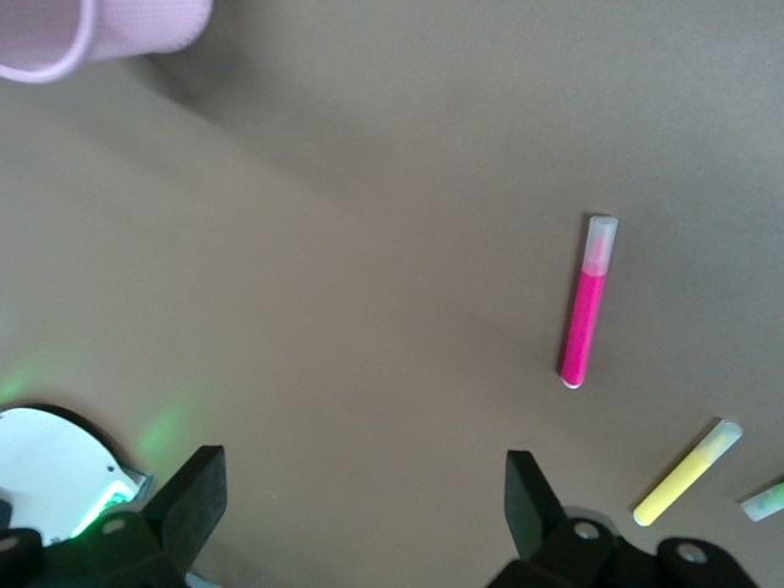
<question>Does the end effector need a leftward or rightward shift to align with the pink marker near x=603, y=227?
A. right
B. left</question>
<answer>A</answer>
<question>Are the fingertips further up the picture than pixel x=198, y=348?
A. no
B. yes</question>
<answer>A</answer>
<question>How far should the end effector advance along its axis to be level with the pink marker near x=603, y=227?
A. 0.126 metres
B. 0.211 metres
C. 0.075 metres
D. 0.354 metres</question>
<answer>A</answer>
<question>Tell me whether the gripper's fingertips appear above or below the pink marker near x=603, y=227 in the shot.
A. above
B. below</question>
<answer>B</answer>
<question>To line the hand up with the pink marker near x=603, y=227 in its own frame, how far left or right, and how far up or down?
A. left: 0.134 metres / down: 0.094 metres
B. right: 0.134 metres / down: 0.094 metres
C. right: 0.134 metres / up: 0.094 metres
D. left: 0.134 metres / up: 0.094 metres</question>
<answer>C</answer>
